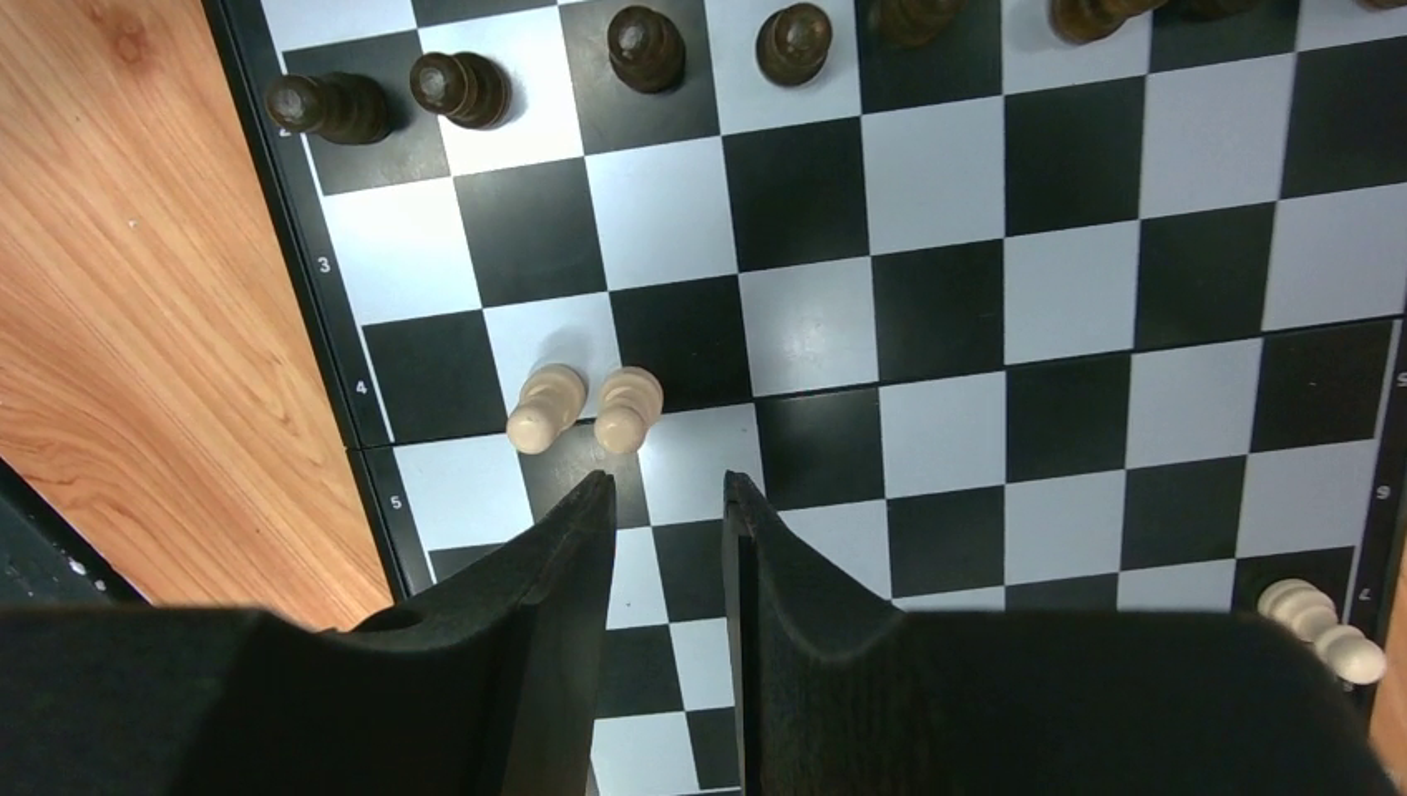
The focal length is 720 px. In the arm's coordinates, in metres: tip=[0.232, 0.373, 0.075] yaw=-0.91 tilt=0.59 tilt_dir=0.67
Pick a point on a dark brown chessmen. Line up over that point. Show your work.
Dark brown chessmen: pixel (462, 87)
Where the gripper would land: (675, 430)
Offset right in the image ≈ -0.040 m
Offset up in the image ≈ 0.079 m
Image right, in the arm's axes = (cos(yaw), sin(yaw)) = (cos(-0.91), sin(-0.91)) = (0.614, -0.790)
Image up, in the arm's axes = (-sin(yaw), cos(yaw)) = (0.790, 0.614)
Move = offset right * image right + offset up * image up = -0.040 * (0.614, -0.790) + 0.079 * (0.790, 0.614) = (0.038, 0.080) m
Target = tip + move = (0.232, 0.373) + (0.038, 0.080) = (0.270, 0.453) m
Distance to move = sqrt(0.038^2 + 0.080^2) = 0.089 m
Lined up already (within 0.02 m)? 0.089 >= 0.02, so no
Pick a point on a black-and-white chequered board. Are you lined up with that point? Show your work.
Black-and-white chequered board: pixel (994, 274)
Where the gripper would land: (675, 430)
Offset right in the image ≈ 0.076 m
Offset up in the image ≈ 0.041 m
Image right, in the arm's axes = (cos(yaw), sin(yaw)) = (cos(-0.91), sin(-0.91)) = (0.614, -0.790)
Image up, in the arm's axes = (-sin(yaw), cos(yaw)) = (0.790, 0.614)
Move = offset right * image right + offset up * image up = 0.076 * (0.614, -0.790) + 0.041 * (0.790, 0.614) = (0.079, -0.035) m
Target = tip + move = (0.232, 0.373) + (0.079, -0.035) = (0.311, 0.338) m
Distance to move = sqrt(0.079^2 + (-0.035)^2) = 0.086 m
Lined up (within 0.02 m)? 0.086 >= 0.02, so no
